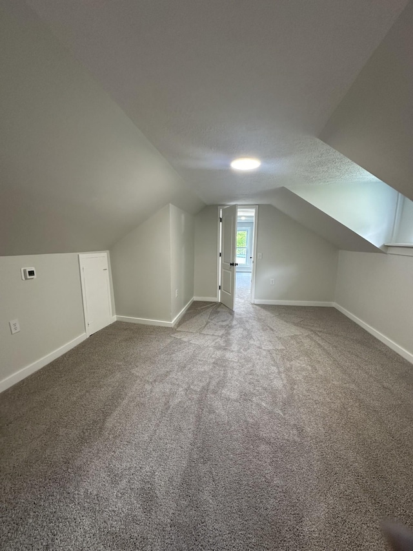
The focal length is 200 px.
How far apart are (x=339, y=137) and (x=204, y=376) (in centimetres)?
223

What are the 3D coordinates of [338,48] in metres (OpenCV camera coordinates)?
(0.51, -0.87, 0.77)

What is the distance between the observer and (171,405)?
1654 millimetres

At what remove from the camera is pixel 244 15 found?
0.68 metres

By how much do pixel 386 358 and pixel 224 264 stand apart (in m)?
2.82

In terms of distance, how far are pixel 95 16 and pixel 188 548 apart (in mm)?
2142

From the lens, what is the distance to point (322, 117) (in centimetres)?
122

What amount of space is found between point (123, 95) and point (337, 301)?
455 centimetres

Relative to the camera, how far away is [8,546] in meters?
0.89

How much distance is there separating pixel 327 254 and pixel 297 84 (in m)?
3.71

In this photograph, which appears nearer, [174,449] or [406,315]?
[174,449]

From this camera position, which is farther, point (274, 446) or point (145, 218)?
point (145, 218)

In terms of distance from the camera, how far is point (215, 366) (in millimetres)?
2178

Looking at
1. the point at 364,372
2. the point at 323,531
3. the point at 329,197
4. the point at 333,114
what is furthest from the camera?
the point at 329,197

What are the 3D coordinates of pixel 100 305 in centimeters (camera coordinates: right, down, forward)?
(-161, 46, 304)

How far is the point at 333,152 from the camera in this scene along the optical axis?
1728mm

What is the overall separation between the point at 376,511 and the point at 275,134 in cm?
229

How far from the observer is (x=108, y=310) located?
3221mm

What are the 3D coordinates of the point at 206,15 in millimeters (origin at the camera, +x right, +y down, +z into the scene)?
(-1, -884, 683)

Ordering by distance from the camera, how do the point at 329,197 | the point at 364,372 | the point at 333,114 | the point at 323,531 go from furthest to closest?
1. the point at 329,197
2. the point at 364,372
3. the point at 333,114
4. the point at 323,531

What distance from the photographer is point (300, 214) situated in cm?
354

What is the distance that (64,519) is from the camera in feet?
3.21

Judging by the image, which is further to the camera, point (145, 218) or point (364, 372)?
point (145, 218)
